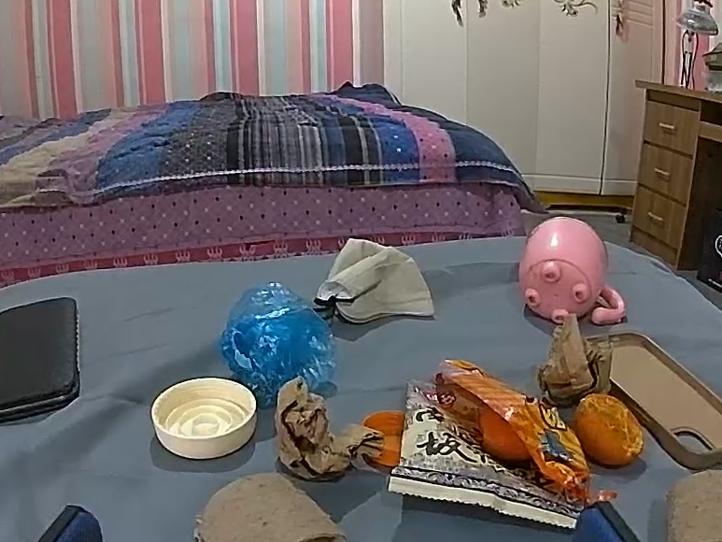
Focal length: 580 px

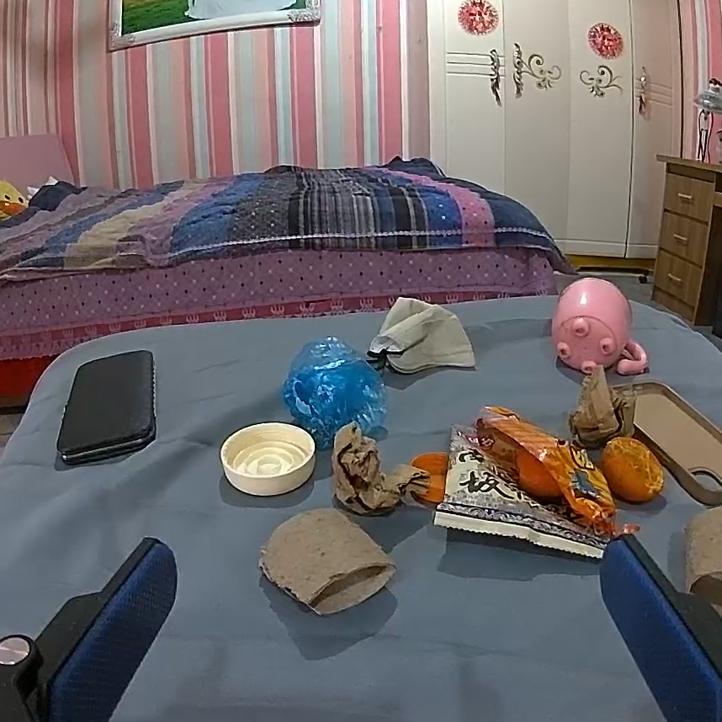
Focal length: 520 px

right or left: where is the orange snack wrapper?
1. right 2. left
1. right
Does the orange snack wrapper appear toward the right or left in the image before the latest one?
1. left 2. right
2. right
